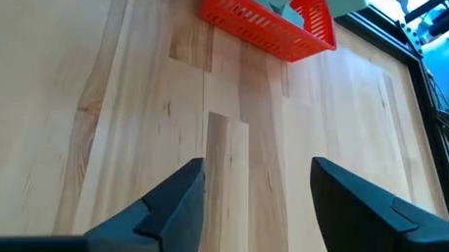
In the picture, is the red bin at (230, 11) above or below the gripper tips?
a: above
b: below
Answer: a
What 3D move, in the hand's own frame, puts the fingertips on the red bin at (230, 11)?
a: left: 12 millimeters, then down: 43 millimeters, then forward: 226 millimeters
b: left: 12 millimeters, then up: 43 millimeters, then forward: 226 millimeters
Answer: b
